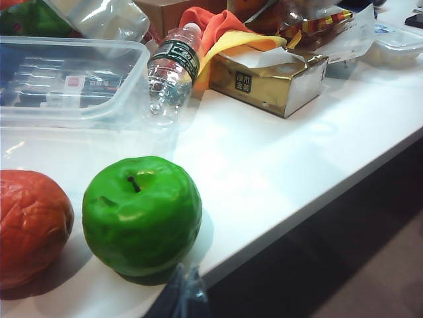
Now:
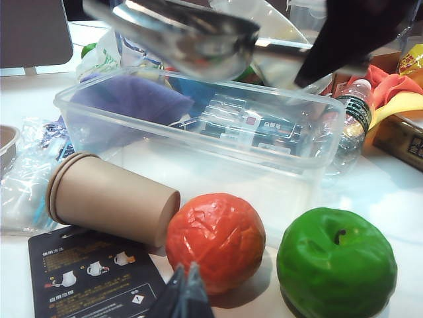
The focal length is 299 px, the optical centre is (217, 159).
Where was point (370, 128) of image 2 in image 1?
[200, 71]
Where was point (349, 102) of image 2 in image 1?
[172, 47]
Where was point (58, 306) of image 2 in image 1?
out of view
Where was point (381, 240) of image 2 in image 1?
[179, 176]
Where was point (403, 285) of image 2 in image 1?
[226, 212]
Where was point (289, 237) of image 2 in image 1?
[84, 199]
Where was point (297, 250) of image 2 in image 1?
[89, 210]
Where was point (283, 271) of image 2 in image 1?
[86, 236]
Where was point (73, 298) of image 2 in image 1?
out of view
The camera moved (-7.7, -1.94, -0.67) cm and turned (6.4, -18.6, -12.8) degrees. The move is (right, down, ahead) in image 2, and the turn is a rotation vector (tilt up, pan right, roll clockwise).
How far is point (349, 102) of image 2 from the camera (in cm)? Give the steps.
In image 1: (172, 47)
Lens distortion: small
Corrected for the turn = (172, 47) rotated by (-6.4, 18.6, 12.8) degrees = (291, 86)
Shift in x = 291 - 349 = -58 px
Pixels from centre = 291 - 217 = 74 px
Depth = (focal length × move right - pixels from centre × move ahead) / shift = (299 × (-7.7) - 74 × (-0.67)) / (-58) = (-2302.3 - (-49.58)) / (-58) = -2252.72 / (-58) = 38.8 cm
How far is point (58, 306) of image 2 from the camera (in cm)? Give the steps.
In image 1: out of view, so can't triangulate
Estimated depth ≈ 22.0 cm
